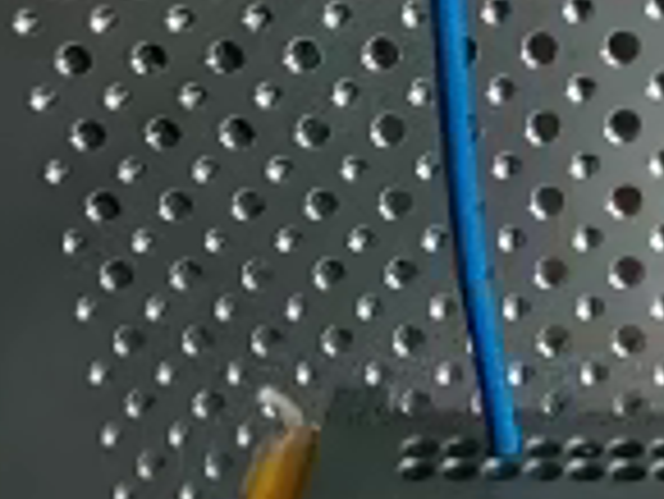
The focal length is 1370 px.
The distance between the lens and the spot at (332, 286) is 37.7 cm.
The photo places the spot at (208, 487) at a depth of 41.2 cm.
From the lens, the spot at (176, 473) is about 41.3 cm away.
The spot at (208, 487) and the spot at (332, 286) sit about 7.8 cm from each other.
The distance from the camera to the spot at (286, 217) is 37.2 cm.
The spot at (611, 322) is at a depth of 36.1 cm.
